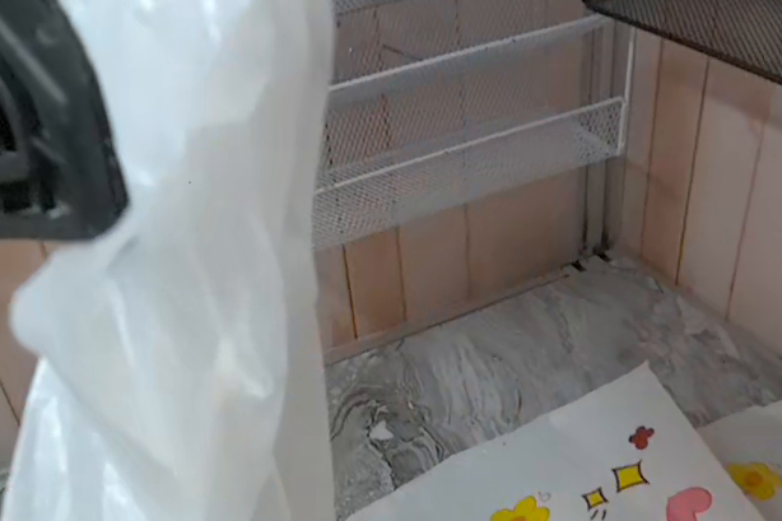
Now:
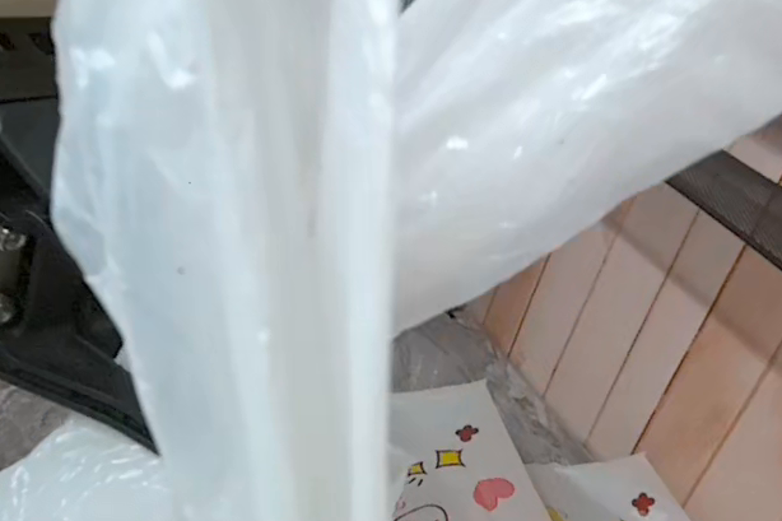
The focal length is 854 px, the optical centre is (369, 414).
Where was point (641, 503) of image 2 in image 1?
out of view
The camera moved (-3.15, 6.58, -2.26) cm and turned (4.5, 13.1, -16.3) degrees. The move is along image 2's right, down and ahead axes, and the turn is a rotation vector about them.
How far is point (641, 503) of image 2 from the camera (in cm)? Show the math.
In image 1: out of view, so can't triangulate
Depth ≈ 65.4 cm
